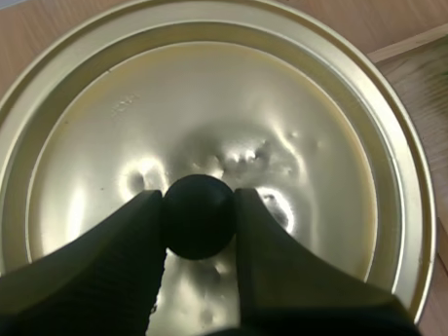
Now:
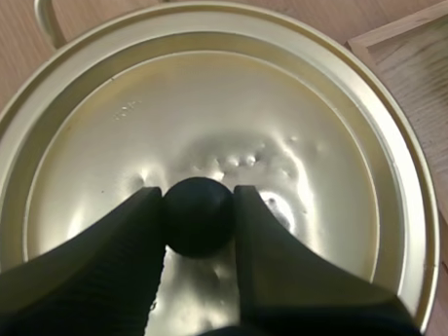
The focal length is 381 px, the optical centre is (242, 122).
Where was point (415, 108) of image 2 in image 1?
[413, 116]
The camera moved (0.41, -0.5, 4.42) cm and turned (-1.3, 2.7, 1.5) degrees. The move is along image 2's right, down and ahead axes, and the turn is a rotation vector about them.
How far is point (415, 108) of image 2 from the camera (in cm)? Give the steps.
In image 1: (413, 116)
Lens distortion: small
With the camera's turn undone = (413, 116) rotated by (1.3, -2.7, -1.5) degrees = (392, 103)
Parallax in x = 392 - 415 = -23 px
Pixels from centre = 392 - 242 = 150 px
Depth = (focal length * move right - pixels from centre * move ahead) / parallax = (381 * 0.41 - 150 * 4.42) / (-23) = (156.21 - 663) / (-23) = -506.79 / (-23) = 22.0 cm
